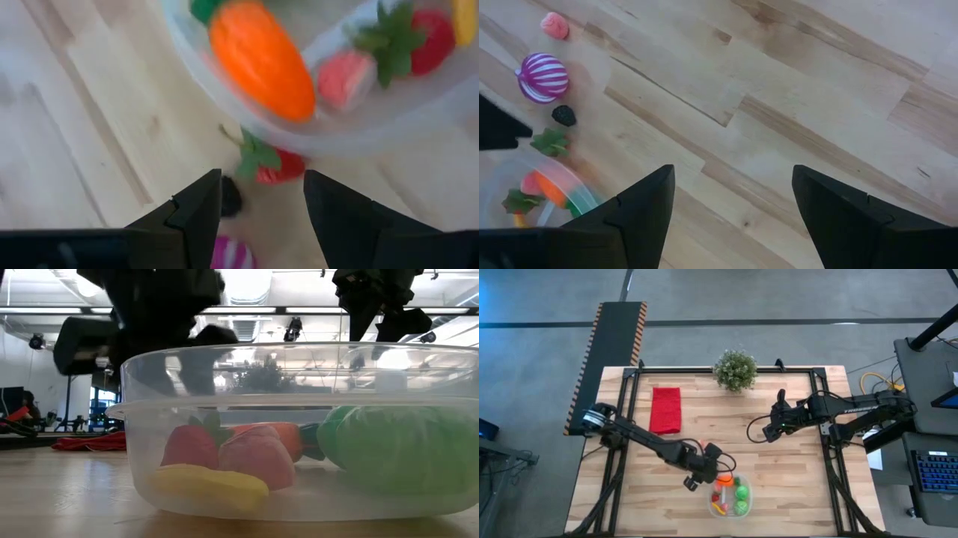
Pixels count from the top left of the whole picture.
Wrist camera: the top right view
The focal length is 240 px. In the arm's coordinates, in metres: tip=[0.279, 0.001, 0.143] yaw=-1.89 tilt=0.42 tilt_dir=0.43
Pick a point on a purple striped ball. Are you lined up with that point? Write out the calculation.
Purple striped ball: pixel (543, 76)
Spot straight below the gripper: (770, 143)
Offset right in the image ≈ -0.246 m
Offset up in the image ≈ 0.071 m
Image right, in the arm's axes = (cos(yaw), sin(yaw)) = (cos(-1.89), sin(-1.89)) = (-0.314, -0.949)
Image up, in the arm's axes = (-sin(yaw), cos(yaw)) = (0.949, -0.314)
Move = offset right · image right + offset up · image up = -0.246 · (-0.314, -0.949) + 0.071 · (0.949, -0.314) = (0.145, 0.211) m
Goal = tip + move = (0.279, 0.001) + (0.145, 0.211) = (0.424, 0.212) m
Distance to move = √(0.145² + 0.211²) = 0.256 m
Lined up (within 0.02 m)? 0.256 ≥ 0.02, so no
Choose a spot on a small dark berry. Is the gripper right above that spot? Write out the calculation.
Small dark berry: pixel (564, 116)
Spot straight below the gripper: (770, 143)
Offset right in the image ≈ -0.246 m
Offset up in the image ≈ 0.027 m
Image right, in the arm's axes = (cos(yaw), sin(yaw)) = (cos(-1.89), sin(-1.89)) = (-0.314, -0.949)
Image up, in the arm's axes = (-sin(yaw), cos(yaw)) = (0.949, -0.314)
Move = offset right · image right + offset up · image up = -0.246 · (-0.314, -0.949) + 0.027 · (0.949, -0.314) = (0.103, 0.225) m
Goal = tip + move = (0.279, 0.001) + (0.103, 0.225) = (0.382, 0.226) m
Distance to move = √(0.103² + 0.225²) = 0.247 m
Lined up (within 0.02 m)? 0.247 ≥ 0.02, so no
